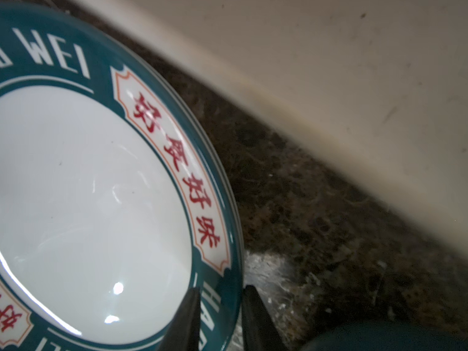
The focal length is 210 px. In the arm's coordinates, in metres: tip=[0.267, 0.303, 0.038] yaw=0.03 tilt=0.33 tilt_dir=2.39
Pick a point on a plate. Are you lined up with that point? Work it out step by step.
Plate: at (82, 213)
Where the gripper would land: (219, 297)
Gap right in the picture ≈ -0.080 m
Gap up in the picture ≈ 0.027 m
Picture right, in the arm's axes = (cos(yaw), sin(yaw)) = (cos(0.03), sin(0.03)) = (1.000, 0.030)
Picture up, in the arm's axes = (-sin(yaw), cos(yaw)) = (-0.030, 1.000)
Move = gap right × picture right + gap up × picture up = -0.080 × (1.000, 0.030) + 0.027 × (-0.030, 1.000) = (-0.081, 0.025) m
New position = tip + move = (0.267, 0.303) + (-0.081, 0.025) = (0.186, 0.328) m
Distance to move = √((-0.081)² + 0.025²) = 0.085 m
Lined up (within 0.02 m)? 0.085 ≥ 0.02, so no
